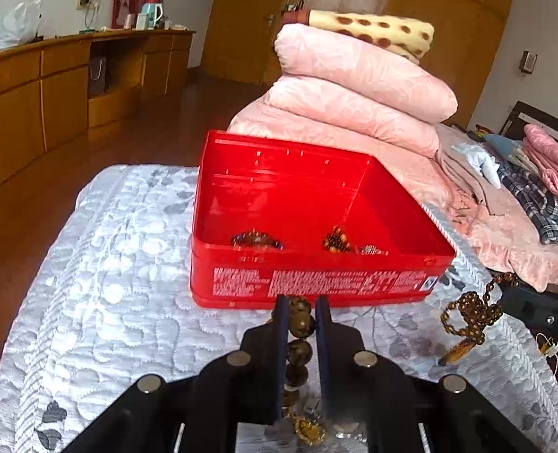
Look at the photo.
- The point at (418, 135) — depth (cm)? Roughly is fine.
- around 89 cm
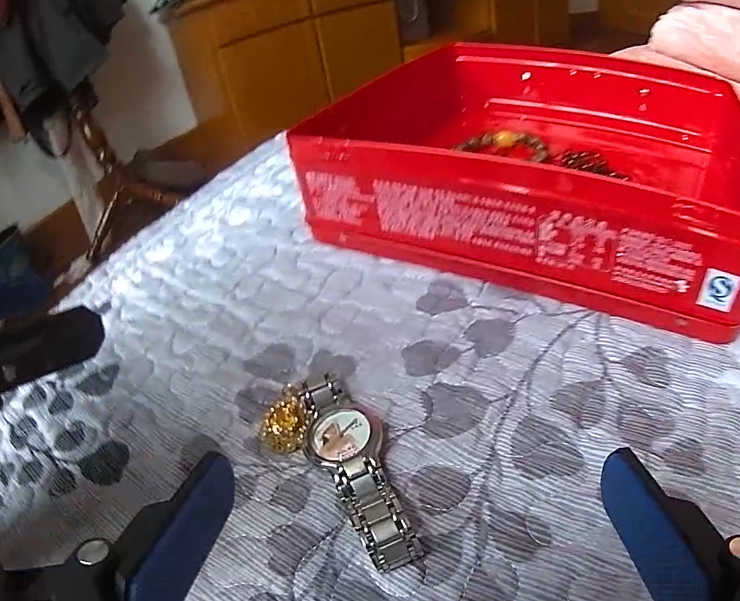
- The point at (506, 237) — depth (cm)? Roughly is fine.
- around 20 cm
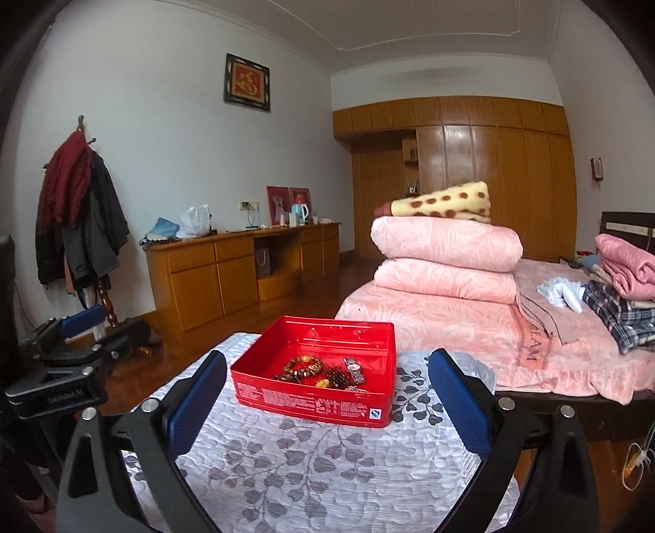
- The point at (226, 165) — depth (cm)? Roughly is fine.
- around 212 cm
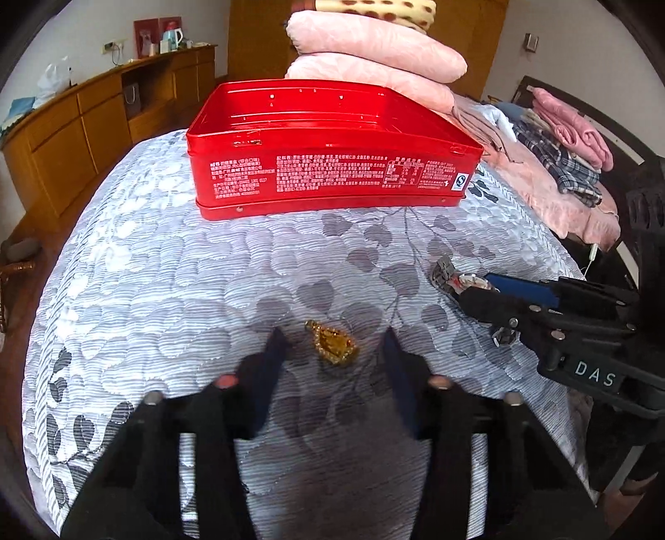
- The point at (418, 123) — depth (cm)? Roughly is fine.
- around 27 cm
